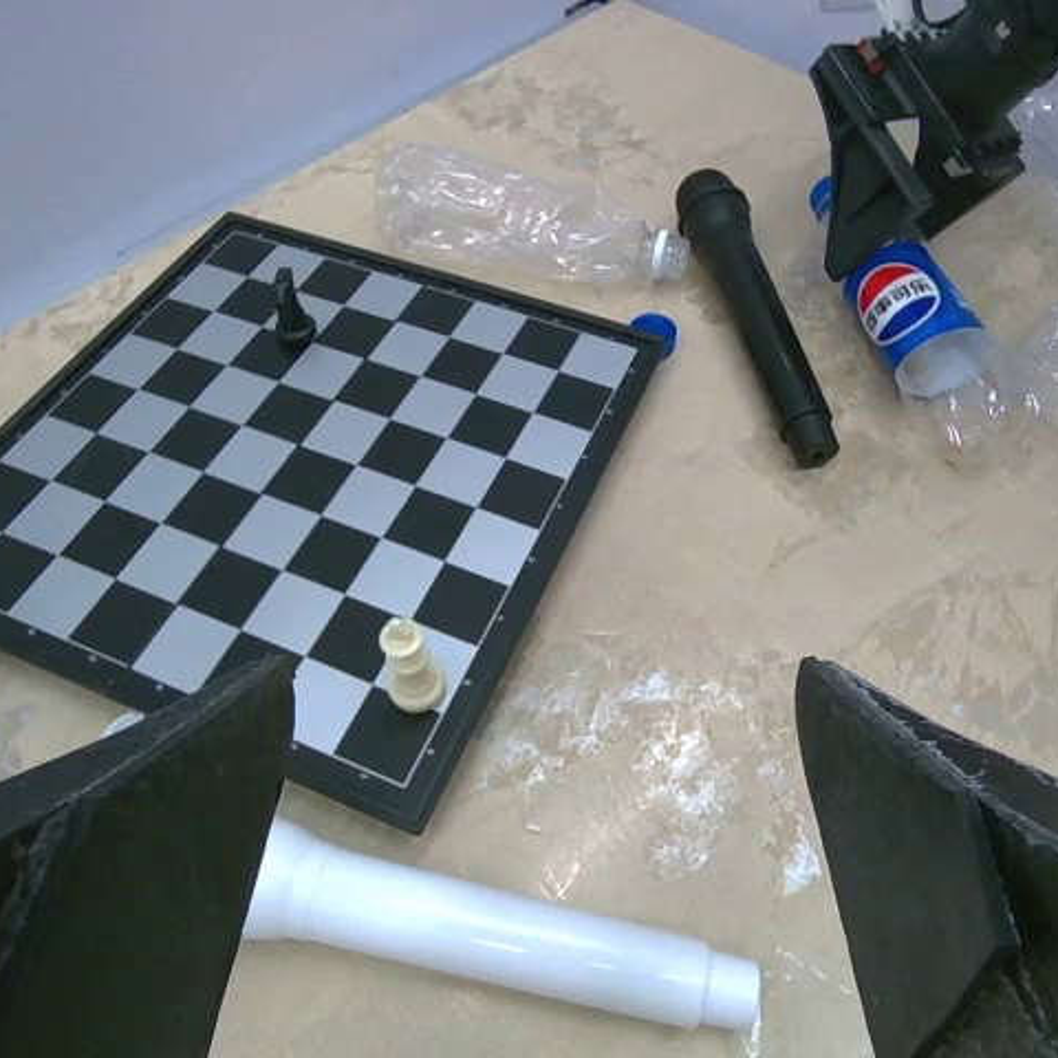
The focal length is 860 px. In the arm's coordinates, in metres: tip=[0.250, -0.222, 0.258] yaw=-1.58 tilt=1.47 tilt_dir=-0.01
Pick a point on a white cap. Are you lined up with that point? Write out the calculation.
White cap: at (735, 979)
Going straight down, the gripper lands at: (566, 936)
Error right in the image ≈ 0.062 m
Error up in the image ≈ -0.014 m
Image right, in the arm's axes = (cos(yaw), sin(yaw)) = (cos(-1.58), sin(-1.58)) = (-0.009, -1.000)
Image up, in the arm's axes = (-sin(yaw), cos(yaw)) = (1.000, -0.009)
Move = error right × image right + error up × image up = 0.062 × (-0.009, -1.000) + (-0.014) × (1.000, -0.009) = (-0.015, -0.062) m
Goal = tip + move = (0.250, -0.222) + (-0.015, -0.062) = (0.235, -0.284) m
Distance to move = √((-0.015)² + (-0.062)²) = 0.064 m
Lined up (within 0.02 m)? 0.064 ≥ 0.02, so no
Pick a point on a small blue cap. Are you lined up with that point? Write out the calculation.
Small blue cap: at (655, 325)
Going straight down, the gripper lands at: (566, 936)
Error right in the image ≈ 0.052 m
Error up in the image ≈ 0.351 m
Image right, in the arm's axes = (cos(yaw), sin(yaw)) = (cos(-1.58), sin(-1.58)) = (-0.009, -1.000)
Image up, in the arm's axes = (-sin(yaw), cos(yaw)) = (1.000, -0.009)
Move = error right × image right + error up × image up = 0.052 × (-0.009, -1.000) + 0.351 × (1.000, -0.009) = (0.351, -0.055) m
Goal = tip + move = (0.250, -0.222) + (0.351, -0.055) = (0.601, -0.277) m
Distance to move = √(0.351² + (-0.055)²) = 0.355 m
Lined up (within 0.02 m)? 0.355 ≥ 0.02, so no
